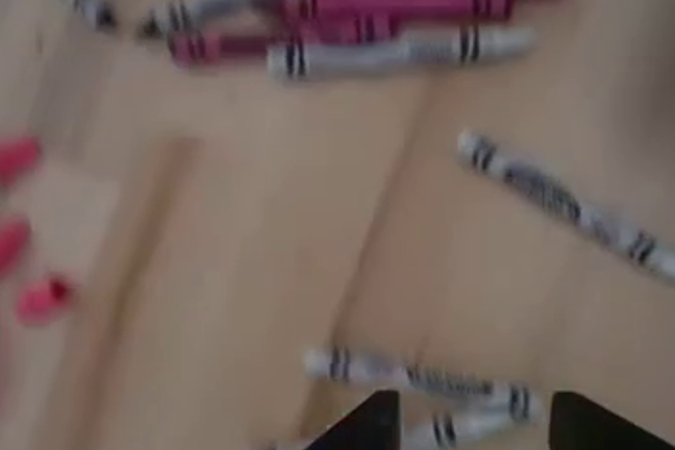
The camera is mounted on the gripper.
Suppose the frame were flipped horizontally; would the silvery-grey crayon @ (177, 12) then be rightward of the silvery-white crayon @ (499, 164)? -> yes
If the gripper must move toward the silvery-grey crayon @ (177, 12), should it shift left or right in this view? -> left
